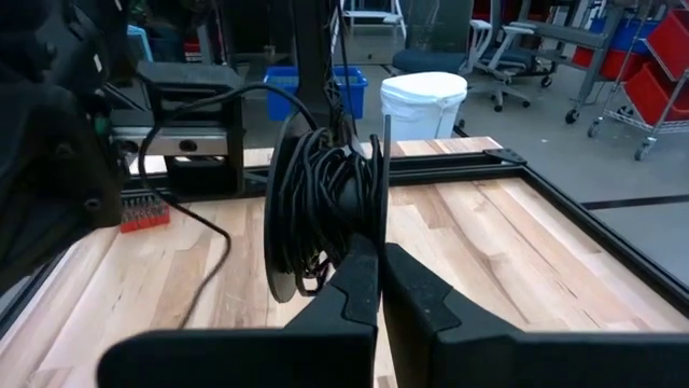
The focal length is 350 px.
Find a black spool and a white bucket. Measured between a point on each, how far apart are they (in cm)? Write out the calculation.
Black spool: at (326, 192), depth ≈ 12.0 cm
White bucket: at (422, 96), depth ≈ 160.6 cm
Gap across the image ≈ 58.1 cm
Depth gap = 160.6 - 12.0 = 148.6 cm
Distance = sqrt(gap across the image^2 + depth gap^2) = sqrt(58.1^2 + 148.6^2) = 159.6 cm
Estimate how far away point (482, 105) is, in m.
3.40
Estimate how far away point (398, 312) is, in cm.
7.9
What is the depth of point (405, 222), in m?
0.52
